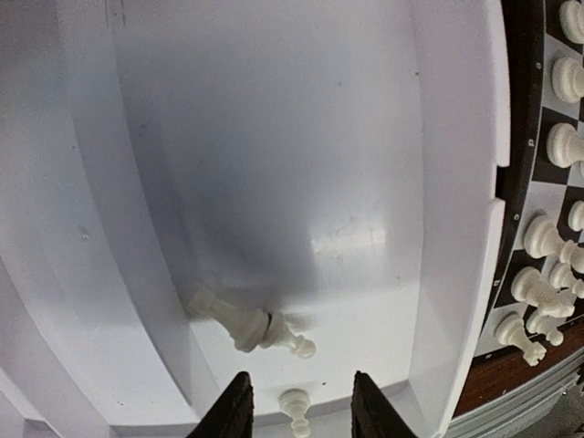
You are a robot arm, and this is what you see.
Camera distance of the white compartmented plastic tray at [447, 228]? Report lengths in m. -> about 0.10m
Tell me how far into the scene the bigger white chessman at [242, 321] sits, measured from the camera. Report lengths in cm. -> about 11cm
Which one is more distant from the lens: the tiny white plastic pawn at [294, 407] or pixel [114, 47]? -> the tiny white plastic pawn at [294, 407]
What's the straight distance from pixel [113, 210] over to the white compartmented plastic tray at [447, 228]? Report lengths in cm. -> about 10cm
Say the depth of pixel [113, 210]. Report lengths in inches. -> about 3in
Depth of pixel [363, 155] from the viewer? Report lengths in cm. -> about 10cm
